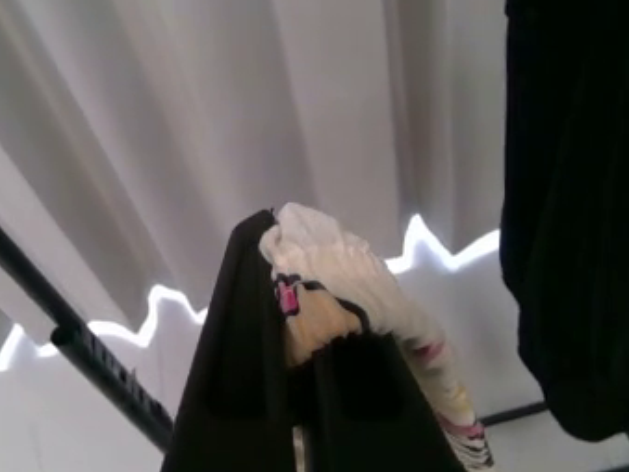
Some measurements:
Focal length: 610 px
Could you estimate how far point (104, 301) is from the camera?
(A) 76 cm
(B) 206 cm
(C) 125 cm
(D) 339 cm
Answer:
C
Can you tell how far point (592, 52) is from the camera?
(A) 50 cm
(B) 105 cm
Answer:
A
What's the z-distance of point (180, 190) from the camera?
(A) 233 cm
(B) 161 cm
(C) 111 cm
(D) 336 cm
Answer:
C
